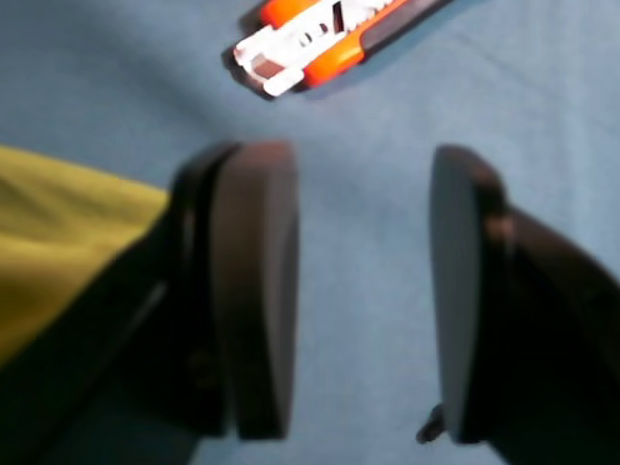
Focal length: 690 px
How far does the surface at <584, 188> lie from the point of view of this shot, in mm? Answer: 264 mm
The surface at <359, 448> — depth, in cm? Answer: 21.9 cm
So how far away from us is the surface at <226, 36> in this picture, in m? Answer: 0.213 m
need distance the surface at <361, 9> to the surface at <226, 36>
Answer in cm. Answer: 4.4 cm
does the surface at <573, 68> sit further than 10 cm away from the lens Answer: yes
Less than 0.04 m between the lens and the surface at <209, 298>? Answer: no
